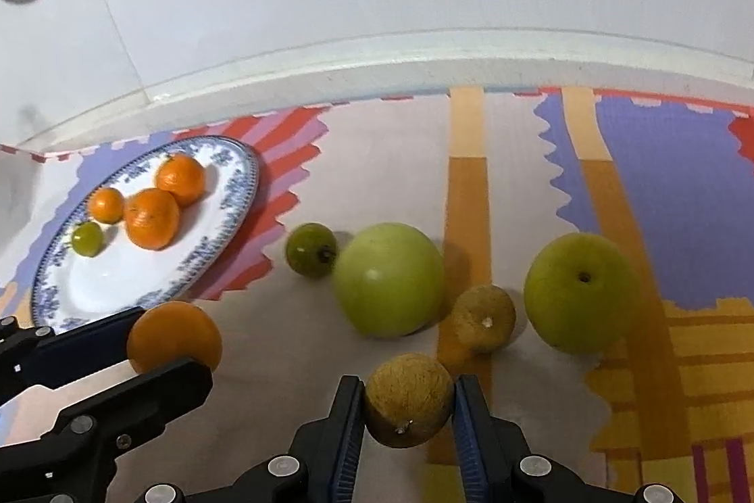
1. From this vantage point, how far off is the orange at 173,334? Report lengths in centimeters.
12.7 cm.
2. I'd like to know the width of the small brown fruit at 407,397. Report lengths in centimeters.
2.5 cm.
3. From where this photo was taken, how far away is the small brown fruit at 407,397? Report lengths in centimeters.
10.8 cm.
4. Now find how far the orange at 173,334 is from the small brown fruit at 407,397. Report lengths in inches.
3.3 in.
